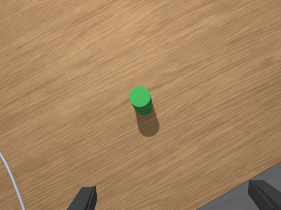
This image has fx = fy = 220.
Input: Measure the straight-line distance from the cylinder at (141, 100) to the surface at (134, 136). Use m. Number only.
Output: 0.095
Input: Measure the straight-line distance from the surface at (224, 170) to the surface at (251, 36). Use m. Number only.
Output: 0.293
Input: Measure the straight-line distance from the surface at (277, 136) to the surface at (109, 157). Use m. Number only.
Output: 0.332
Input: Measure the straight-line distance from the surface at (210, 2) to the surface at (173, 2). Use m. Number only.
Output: 0.083
